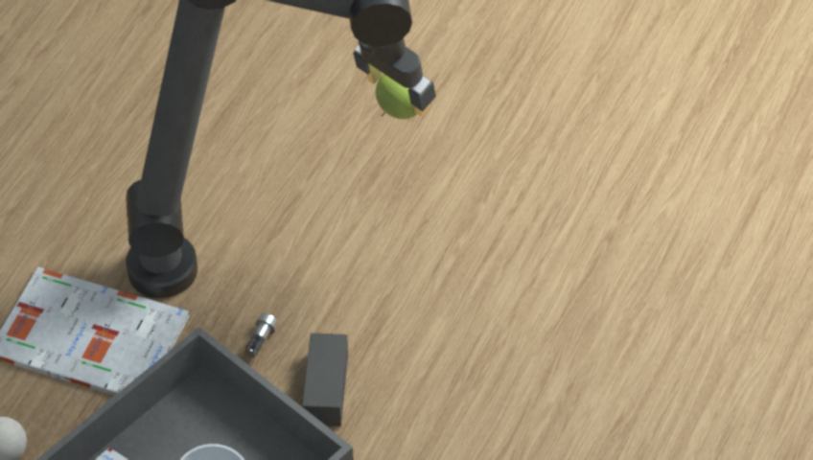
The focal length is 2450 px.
the box seen at (326,378) distance from viewpoint: 11.2 ft.
point-to-point distance the bolt seen at (261,333)–the box seen at (326,378): 0.4 ft.
the bolt seen at (261,333) range from camera: 11.4 ft.
est. distance the surface at (189,417) to the surface at (291,155): 1.6 ft.
camera-to-surface at (97,459) distance: 10.7 ft.
depth at the surface at (162,203): 11.2 ft.
the surface at (291,155) z distance from camera: 12.2 ft.
the surface at (339,446) observed depth: 10.8 ft.
